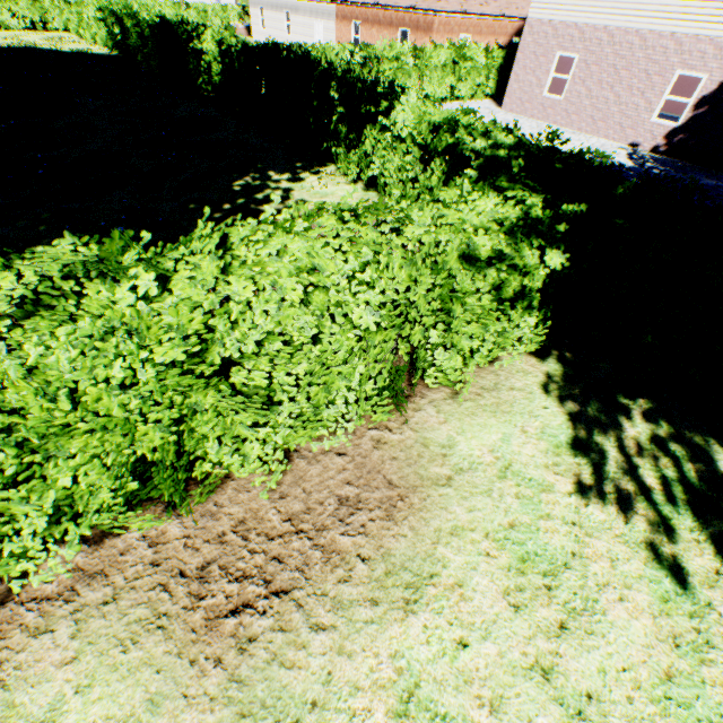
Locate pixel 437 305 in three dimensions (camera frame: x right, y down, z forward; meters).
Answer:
(0.74, -0.55, 3.53)

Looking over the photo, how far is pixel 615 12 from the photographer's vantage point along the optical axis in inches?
554

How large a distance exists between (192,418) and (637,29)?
20.7 m

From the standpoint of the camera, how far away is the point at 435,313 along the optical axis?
3615 mm

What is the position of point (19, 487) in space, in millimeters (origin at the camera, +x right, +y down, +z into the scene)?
(-2240, 825, 2369)

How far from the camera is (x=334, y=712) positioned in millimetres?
2639

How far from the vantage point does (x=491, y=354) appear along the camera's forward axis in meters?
4.59

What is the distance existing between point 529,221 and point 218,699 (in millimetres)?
4819

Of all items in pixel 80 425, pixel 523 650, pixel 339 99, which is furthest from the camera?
pixel 339 99

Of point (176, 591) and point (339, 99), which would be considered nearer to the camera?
point (176, 591)

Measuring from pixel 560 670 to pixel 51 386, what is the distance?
4.22 metres

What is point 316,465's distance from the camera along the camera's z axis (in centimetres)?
400

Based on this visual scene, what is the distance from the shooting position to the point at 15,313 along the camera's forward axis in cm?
247

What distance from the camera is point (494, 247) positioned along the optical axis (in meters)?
3.61

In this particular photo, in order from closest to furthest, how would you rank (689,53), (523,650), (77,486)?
(77,486) < (523,650) < (689,53)

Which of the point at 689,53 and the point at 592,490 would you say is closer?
the point at 592,490

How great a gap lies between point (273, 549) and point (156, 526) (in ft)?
3.79

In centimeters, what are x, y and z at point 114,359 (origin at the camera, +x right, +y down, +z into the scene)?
(-160, -1, 234)

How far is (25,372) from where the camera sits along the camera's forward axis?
2.08m

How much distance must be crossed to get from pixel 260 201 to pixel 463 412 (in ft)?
24.0

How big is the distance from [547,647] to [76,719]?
3.56 meters

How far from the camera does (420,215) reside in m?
3.76
